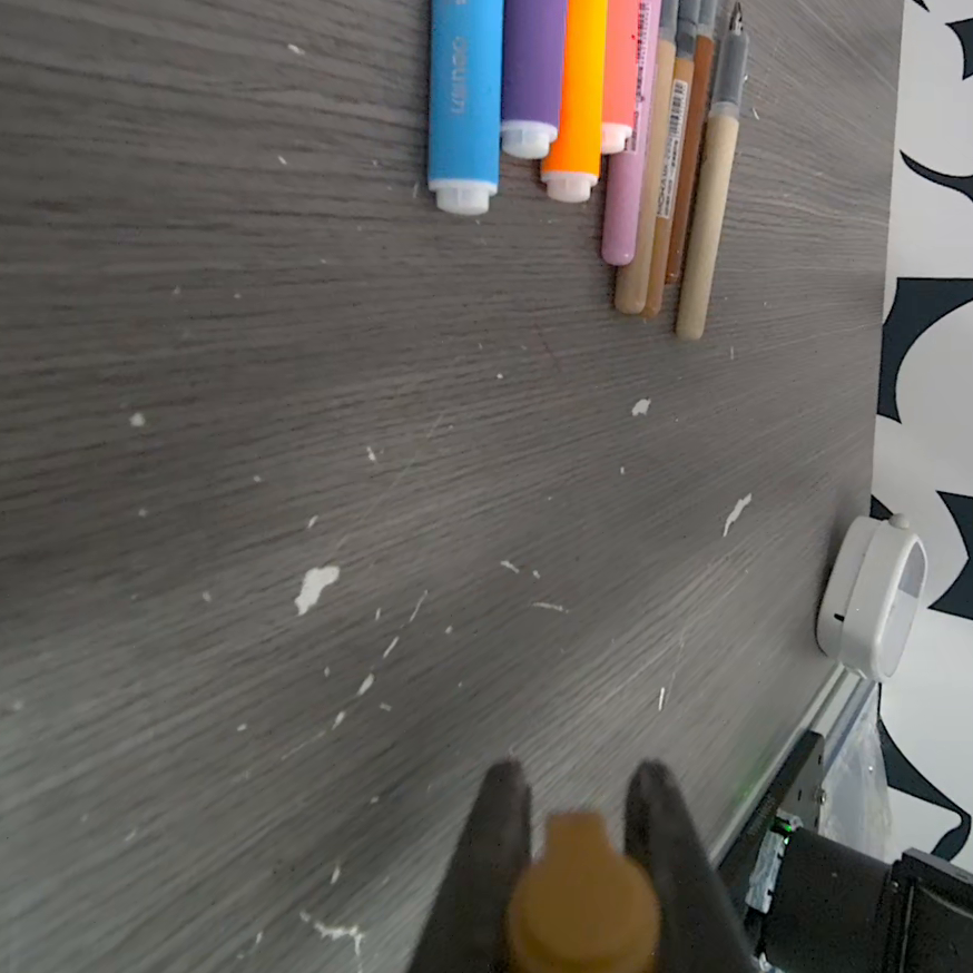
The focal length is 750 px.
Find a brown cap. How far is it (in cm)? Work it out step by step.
Position in the image: (585, 922)
Edges: (506, 918), (658, 933)
Size in pixels = √((658 − 506)² + (933 − 918)²) = 153 px
True size ≈ 1.3 cm
Depth = focal length × true size ÷ size in pixels = 750 × 1.3 ÷ 153 = 6.4 cm
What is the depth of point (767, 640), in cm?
40.1
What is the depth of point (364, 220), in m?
0.156
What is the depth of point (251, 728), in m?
0.143
